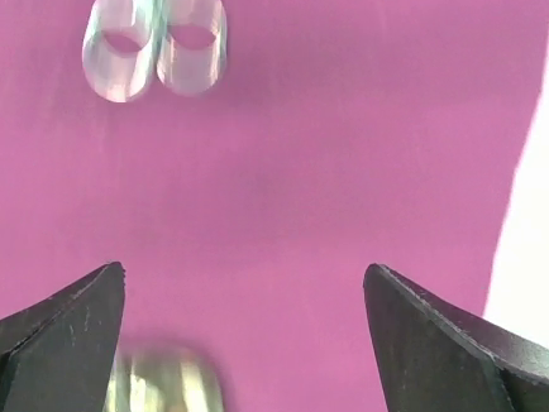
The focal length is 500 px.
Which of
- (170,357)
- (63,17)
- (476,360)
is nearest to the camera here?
(476,360)

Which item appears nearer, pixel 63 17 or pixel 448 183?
pixel 63 17

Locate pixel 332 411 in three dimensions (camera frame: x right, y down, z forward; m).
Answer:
(0.035, 0.126, 0.303)

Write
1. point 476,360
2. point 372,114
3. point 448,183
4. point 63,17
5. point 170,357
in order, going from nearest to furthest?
point 476,360, point 63,17, point 372,114, point 448,183, point 170,357

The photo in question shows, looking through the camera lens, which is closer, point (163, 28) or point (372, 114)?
point (163, 28)

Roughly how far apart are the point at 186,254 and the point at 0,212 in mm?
86

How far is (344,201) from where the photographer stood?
231 mm

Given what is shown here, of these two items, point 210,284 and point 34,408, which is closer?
point 34,408

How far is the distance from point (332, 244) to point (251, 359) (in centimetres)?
8.5

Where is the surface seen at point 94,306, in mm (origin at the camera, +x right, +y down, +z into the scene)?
(-44, 25, 118)

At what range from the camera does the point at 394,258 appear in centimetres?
24.9

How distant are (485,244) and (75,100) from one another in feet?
0.660

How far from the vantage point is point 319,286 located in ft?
0.833

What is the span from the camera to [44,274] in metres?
0.235

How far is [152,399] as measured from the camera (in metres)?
0.284

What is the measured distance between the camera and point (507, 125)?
22.0 centimetres

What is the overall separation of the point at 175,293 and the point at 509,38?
186mm

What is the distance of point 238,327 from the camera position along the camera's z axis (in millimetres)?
263

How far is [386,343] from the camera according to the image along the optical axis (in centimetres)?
12.8

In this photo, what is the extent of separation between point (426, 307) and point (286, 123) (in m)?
0.120

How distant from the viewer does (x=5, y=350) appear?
0.261 feet

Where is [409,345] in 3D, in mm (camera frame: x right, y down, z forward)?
(30, 31, 110)

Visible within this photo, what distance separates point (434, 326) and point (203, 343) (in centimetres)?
19.0
